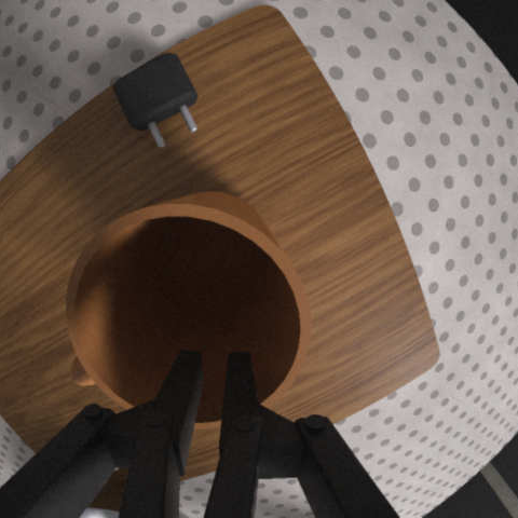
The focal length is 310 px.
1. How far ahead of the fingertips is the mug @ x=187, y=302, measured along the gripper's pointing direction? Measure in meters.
0.085 meters
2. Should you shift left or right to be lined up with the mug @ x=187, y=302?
left
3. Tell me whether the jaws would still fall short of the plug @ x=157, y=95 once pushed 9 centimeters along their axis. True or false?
false
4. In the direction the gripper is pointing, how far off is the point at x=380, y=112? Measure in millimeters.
100 millimeters
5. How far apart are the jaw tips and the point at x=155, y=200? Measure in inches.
4.4 inches
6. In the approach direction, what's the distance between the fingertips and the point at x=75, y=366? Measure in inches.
0.3 inches
